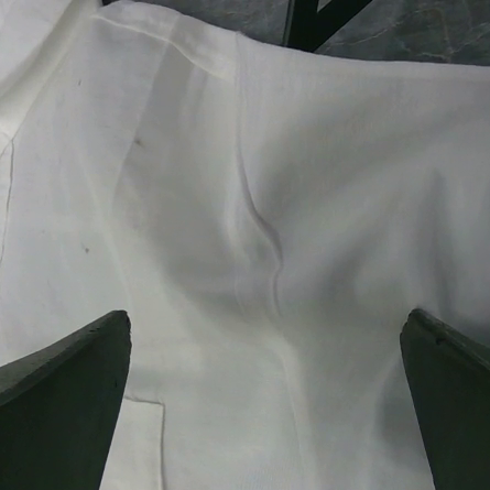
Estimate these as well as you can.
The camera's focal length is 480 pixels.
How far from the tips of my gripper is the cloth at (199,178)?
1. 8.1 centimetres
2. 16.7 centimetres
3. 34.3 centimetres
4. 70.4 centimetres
1.
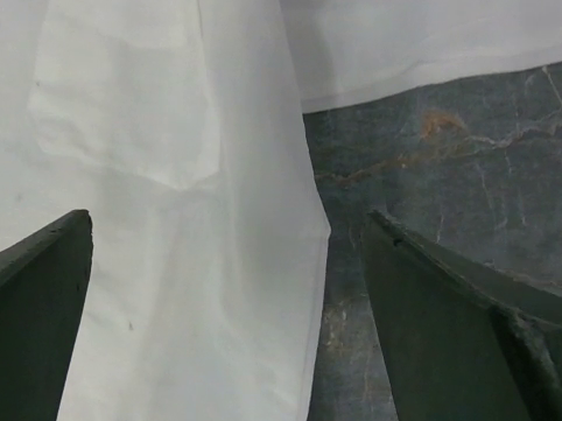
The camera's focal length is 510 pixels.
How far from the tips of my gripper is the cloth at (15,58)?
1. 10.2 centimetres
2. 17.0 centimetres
2.
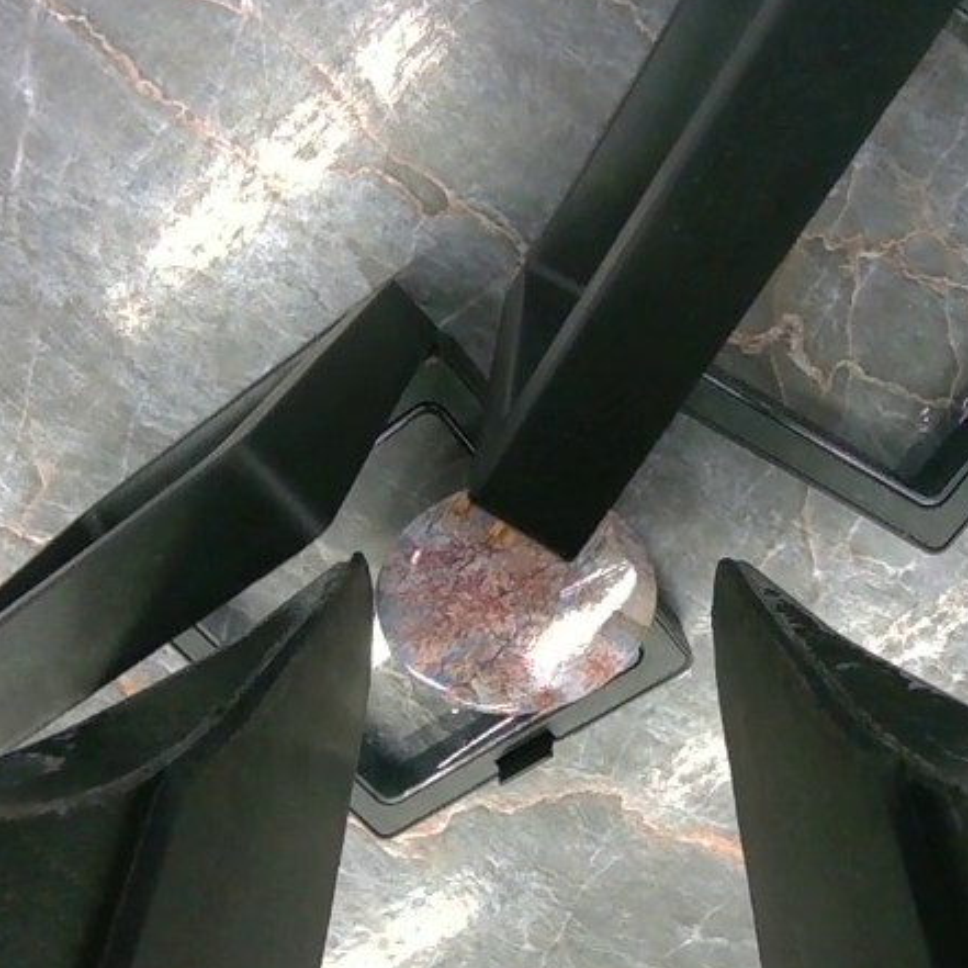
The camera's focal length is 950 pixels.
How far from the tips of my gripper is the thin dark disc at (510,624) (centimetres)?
0.8 centimetres.
